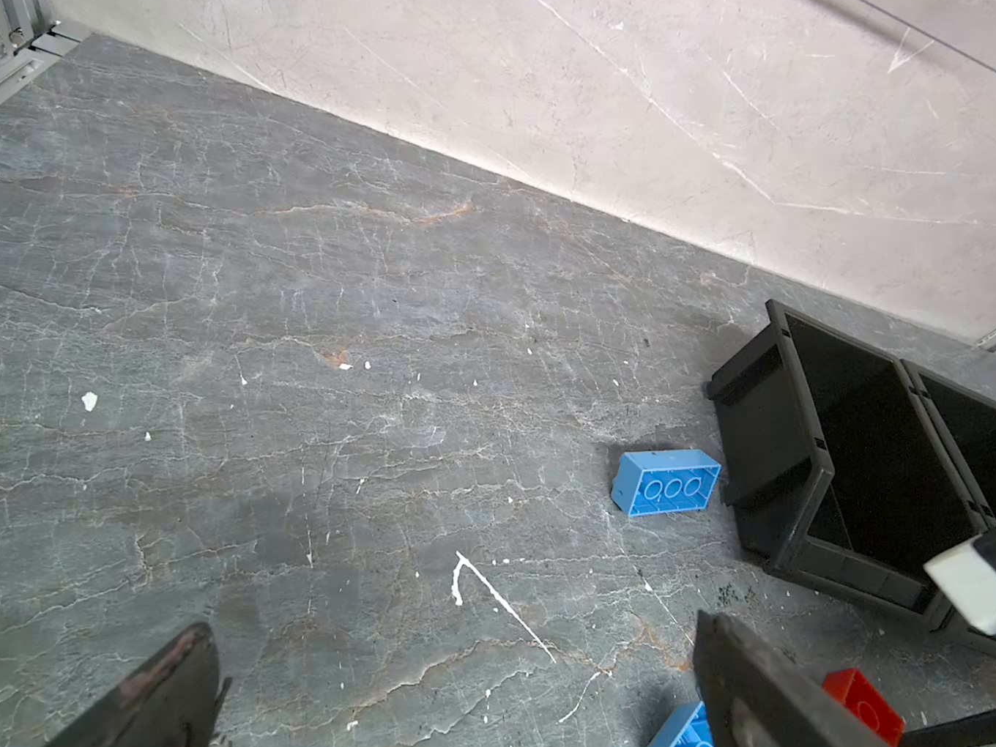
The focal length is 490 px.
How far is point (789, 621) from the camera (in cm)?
30.7
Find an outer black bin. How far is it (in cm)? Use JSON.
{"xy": [849, 499], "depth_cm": 37.4}
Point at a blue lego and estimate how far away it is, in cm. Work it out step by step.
Location: (663, 480)
Edge pixels: (613, 485), (716, 480)
Size in the image = √((716 − 613)² + (485 − 480)²) = 103 px
Real size ≈ 6.9 cm
Depth = focal length × real size / size in the image = 490 × 6.9 / 103 = 32.8 cm
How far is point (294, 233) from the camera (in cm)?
36.0
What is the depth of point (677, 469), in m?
0.307
